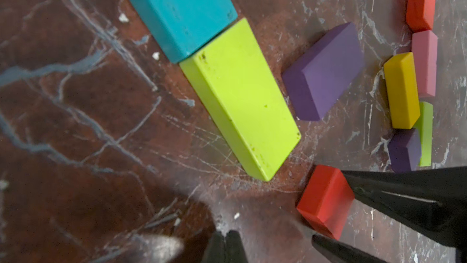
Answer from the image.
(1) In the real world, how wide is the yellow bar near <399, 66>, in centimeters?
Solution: 3
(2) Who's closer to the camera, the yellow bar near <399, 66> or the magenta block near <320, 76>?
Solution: magenta block
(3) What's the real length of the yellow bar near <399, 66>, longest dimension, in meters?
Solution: 0.06
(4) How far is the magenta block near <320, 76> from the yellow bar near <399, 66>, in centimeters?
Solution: 12
